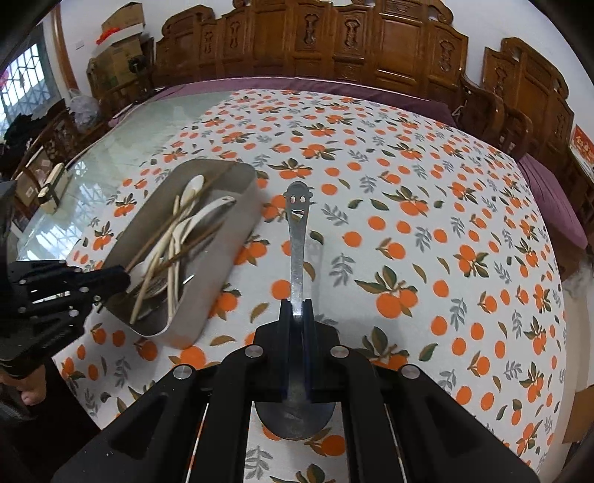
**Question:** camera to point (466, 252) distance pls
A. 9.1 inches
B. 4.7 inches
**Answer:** A

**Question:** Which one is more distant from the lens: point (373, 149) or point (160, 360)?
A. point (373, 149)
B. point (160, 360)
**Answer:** A

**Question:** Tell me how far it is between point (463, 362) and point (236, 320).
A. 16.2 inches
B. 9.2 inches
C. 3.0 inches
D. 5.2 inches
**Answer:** B

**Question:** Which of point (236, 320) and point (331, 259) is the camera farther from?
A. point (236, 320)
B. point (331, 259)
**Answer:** B

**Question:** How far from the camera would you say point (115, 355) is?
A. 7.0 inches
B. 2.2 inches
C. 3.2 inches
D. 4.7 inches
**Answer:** A

